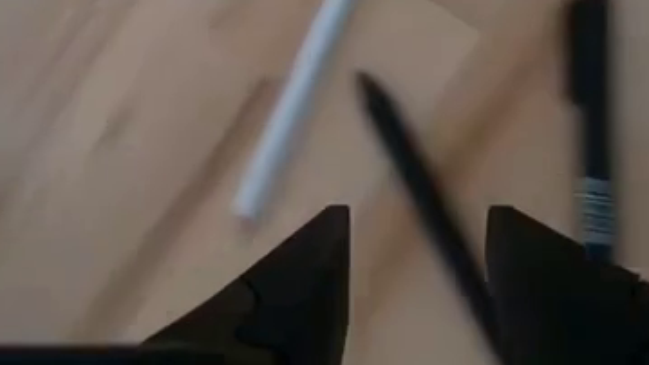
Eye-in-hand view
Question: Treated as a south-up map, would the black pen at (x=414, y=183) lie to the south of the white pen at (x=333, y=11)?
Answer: No

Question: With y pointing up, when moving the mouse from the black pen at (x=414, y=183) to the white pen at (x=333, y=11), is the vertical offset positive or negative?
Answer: Positive

